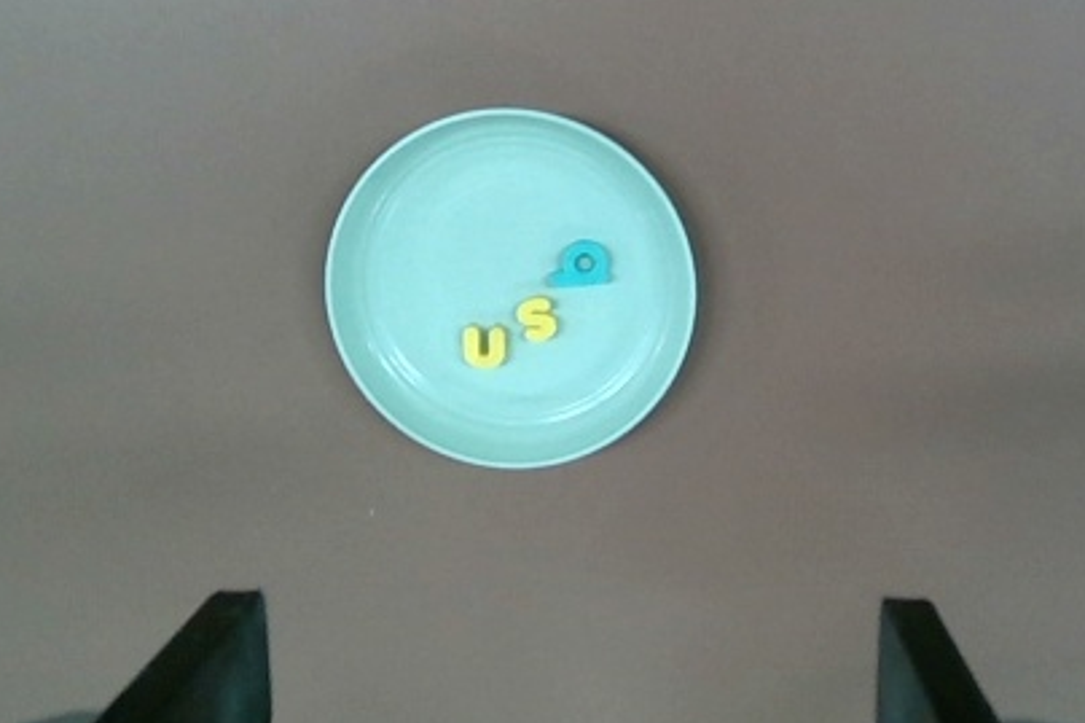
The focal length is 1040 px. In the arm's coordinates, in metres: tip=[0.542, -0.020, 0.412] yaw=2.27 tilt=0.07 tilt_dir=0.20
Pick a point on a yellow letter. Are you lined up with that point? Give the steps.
Yellow letter: at (533, 313)
Spot straight below the gripper: (647, 224)
Gap right in the image ≈ -0.064 m
Gap up in the image ≈ -0.050 m
Image right, in the arm's axes = (cos(yaw), sin(yaw)) = (cos(2.27), sin(2.27)) = (-0.644, 0.765)
Image up, in the arm's axes = (-sin(yaw), cos(yaw)) = (-0.765, -0.644)
Move = gap right × image right + gap up × image up = -0.064 × (-0.644, 0.765) + (-0.050) × (-0.765, -0.644) = (0.079, -0.017) m
New position = tip + move = (0.542, -0.020) + (0.079, -0.017) = (0.621, -0.037) m
Length of the move = √(0.079² + (-0.017)²) = 0.081 m
Lined up (within 0.02 m)? 0.081 ≥ 0.02, so no
